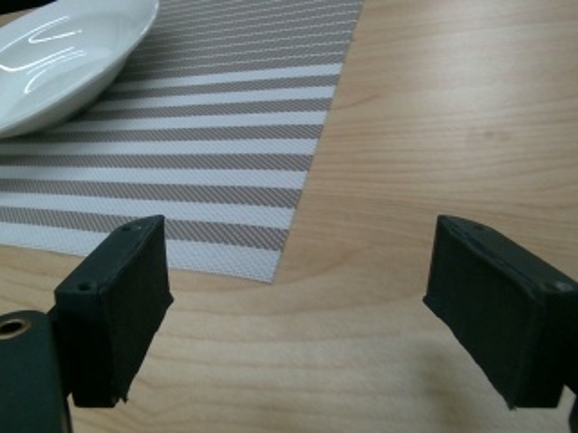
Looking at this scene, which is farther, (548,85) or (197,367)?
(548,85)

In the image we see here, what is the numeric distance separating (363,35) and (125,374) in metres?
0.244

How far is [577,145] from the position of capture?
0.535ft

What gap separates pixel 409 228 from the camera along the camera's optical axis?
157 mm

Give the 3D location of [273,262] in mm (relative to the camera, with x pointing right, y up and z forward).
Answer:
(-6, -19, 162)

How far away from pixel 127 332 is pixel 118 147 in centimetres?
19.6

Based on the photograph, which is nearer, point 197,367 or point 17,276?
point 197,367

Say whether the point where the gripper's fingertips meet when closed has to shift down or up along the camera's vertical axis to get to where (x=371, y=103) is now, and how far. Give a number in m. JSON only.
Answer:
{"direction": "up", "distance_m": 0.066}

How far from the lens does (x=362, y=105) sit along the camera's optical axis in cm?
20.9

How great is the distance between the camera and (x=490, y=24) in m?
0.226

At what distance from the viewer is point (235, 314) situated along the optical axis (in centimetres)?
15.1

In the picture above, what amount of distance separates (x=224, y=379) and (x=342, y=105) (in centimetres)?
14.9

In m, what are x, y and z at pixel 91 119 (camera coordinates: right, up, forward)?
(-0.141, 0.069, 0.272)

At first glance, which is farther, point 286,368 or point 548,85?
point 548,85

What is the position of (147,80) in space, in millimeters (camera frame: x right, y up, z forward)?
(-106, 102, 288)

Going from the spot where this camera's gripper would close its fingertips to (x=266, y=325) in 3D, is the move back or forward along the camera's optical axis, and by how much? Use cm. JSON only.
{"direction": "forward", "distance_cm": 3.3}

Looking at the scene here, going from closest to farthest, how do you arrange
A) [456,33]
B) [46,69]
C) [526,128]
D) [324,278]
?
[324,278]
[526,128]
[456,33]
[46,69]

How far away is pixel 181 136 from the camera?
23.2cm

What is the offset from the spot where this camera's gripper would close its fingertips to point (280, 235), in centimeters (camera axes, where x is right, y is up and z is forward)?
(-0.6, -0.2, 5.6)

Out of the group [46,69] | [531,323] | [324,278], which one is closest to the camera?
[531,323]

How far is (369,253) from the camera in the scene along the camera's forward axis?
0.154 meters

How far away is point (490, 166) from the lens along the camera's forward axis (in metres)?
0.166

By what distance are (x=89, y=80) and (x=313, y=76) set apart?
0.135 meters

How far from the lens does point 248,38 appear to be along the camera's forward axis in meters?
0.289

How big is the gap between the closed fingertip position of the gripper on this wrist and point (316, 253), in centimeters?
4.9

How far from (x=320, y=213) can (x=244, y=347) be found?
0.064m

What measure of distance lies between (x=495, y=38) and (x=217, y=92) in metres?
0.162
